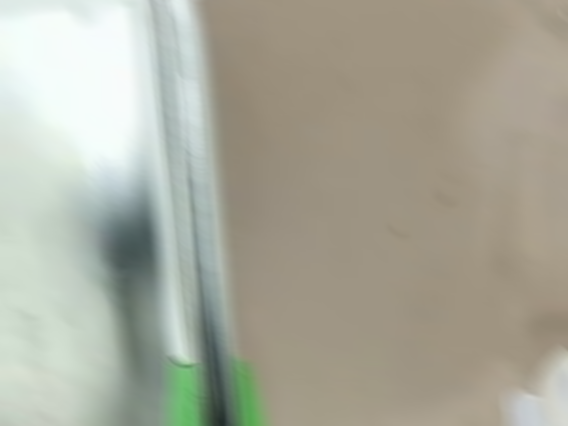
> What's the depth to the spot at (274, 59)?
28.2 cm.
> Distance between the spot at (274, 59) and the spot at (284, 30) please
1.3 cm.
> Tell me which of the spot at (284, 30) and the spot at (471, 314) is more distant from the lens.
The spot at (471, 314).
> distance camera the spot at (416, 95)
28.7 cm.
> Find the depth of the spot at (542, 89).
28.4 cm.
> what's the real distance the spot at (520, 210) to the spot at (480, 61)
7.2 cm.
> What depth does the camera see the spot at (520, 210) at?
30.5 cm.
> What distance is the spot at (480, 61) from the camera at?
28.1 cm.
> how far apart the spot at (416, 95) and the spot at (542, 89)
5.7 cm.
